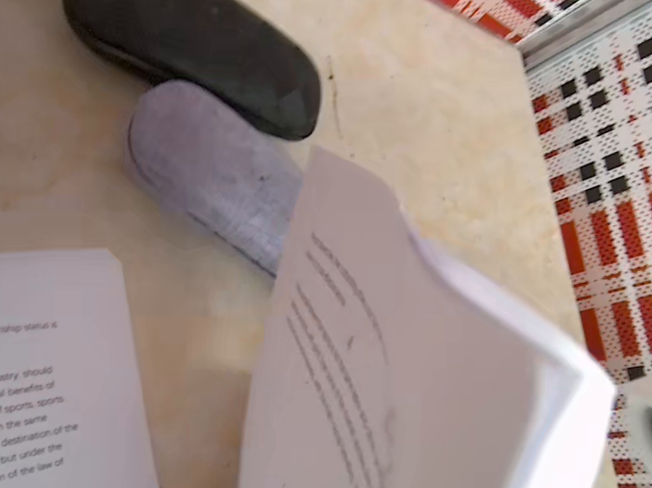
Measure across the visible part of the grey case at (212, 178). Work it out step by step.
True size ~ 6.0 cm
Endpoints: (188, 216), (247, 124)
Size in the image = sqrt((247 - 188)**2 + (216 - 124)**2) = 109 px
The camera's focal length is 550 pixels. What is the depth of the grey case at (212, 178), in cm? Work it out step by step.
Depth = focal length * true size / size in the image = 550 * 6.0 / 109 = 30.3 cm
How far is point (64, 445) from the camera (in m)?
0.246
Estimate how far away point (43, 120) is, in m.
0.267
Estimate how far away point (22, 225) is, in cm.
25.1
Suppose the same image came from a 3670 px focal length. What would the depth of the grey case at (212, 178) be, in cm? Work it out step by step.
Depth = focal length * true size / size in the image = 3670 * 6.0 / 109 = 202.0 cm
